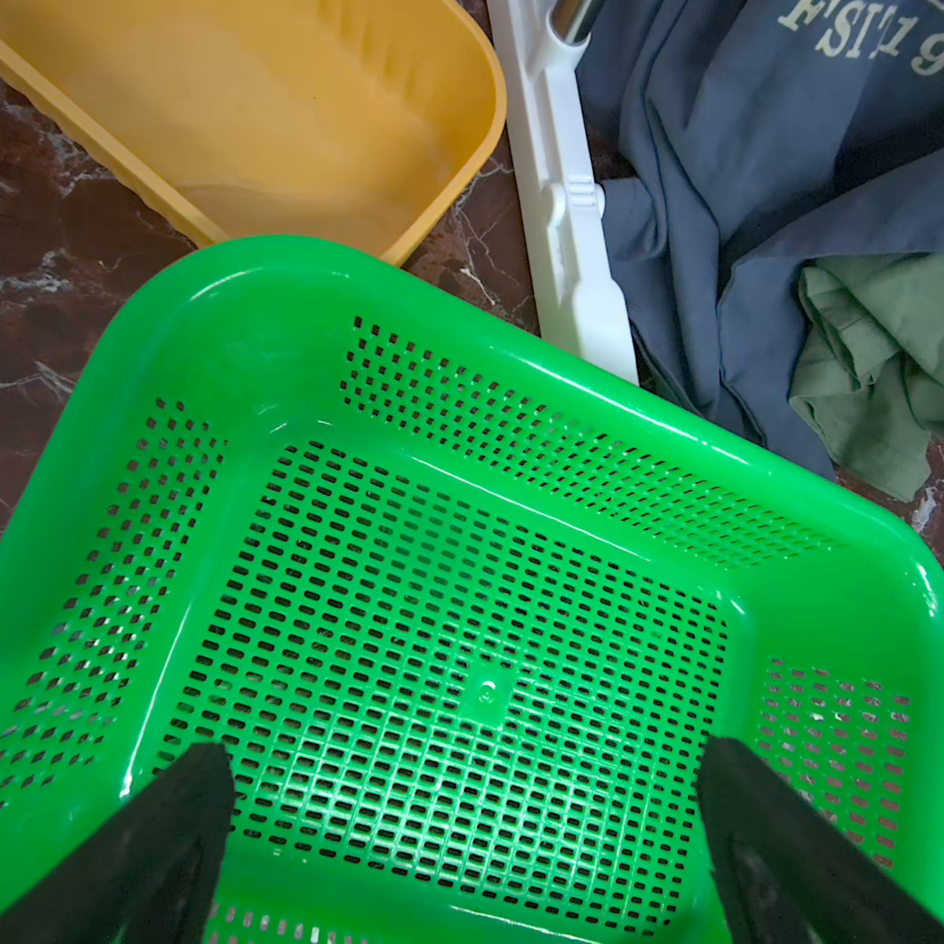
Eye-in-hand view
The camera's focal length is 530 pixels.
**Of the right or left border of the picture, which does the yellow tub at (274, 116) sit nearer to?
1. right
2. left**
2

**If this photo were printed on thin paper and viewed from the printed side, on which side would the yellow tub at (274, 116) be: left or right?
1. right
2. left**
2

